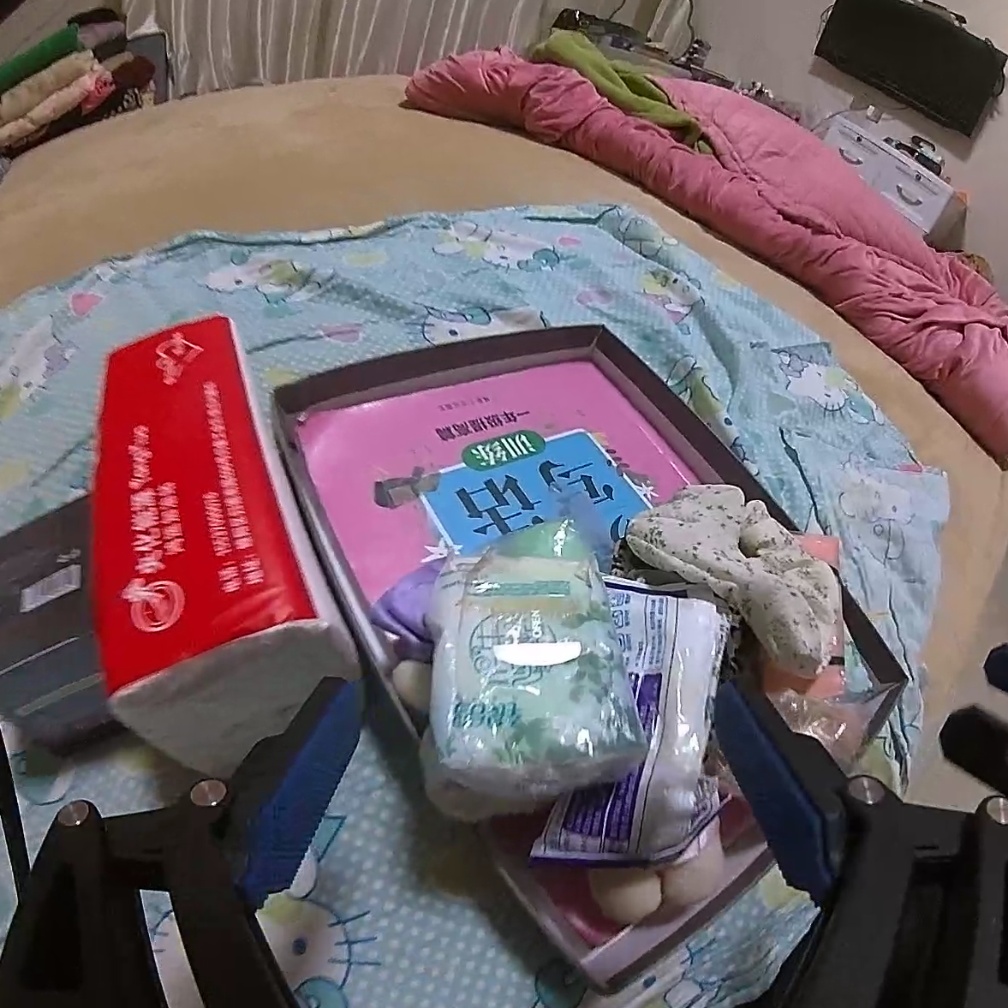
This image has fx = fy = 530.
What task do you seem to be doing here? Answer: I seem to be picking up or sorting small household items in and around an open box.
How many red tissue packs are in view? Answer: There is one red tissue pack.
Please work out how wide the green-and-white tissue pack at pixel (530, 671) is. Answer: about 0.054 meters
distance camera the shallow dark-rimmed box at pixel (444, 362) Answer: about 0.294 meters
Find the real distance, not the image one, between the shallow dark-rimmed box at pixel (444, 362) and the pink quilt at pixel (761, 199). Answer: about 0.640 meters
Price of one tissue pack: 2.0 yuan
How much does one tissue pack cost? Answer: One tissue pack costs 2.0 yuan.
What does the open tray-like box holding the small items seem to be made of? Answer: It seems to be made of cardboard.
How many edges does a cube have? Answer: A cube has 12 edges.
